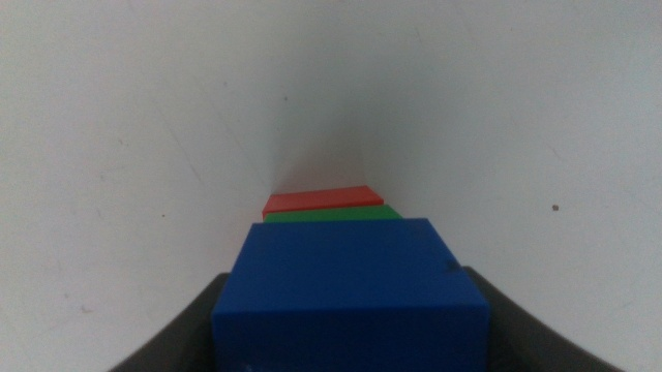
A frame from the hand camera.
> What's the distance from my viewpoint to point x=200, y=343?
~3.3 inches
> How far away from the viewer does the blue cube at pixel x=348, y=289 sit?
~4.0 inches
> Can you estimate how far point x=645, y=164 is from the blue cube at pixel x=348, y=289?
~8.3 inches
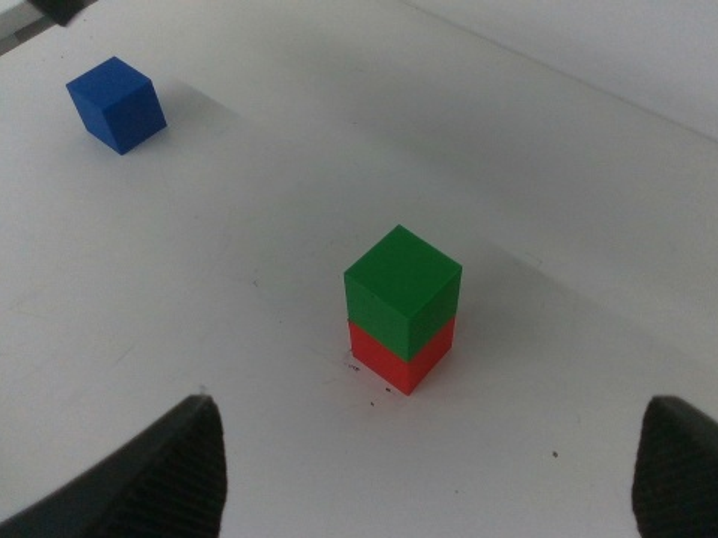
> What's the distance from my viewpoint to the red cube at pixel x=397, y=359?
~16.7 inches
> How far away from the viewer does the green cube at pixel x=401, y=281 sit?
~15.2 inches
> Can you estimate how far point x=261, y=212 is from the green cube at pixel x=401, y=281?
~8.2 inches
